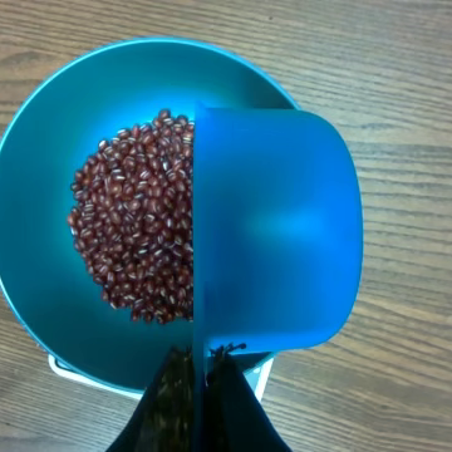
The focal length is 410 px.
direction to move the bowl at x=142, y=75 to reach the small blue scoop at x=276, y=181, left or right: right
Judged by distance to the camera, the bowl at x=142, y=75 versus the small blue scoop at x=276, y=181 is farther.
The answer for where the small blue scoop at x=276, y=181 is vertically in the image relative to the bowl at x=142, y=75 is down.
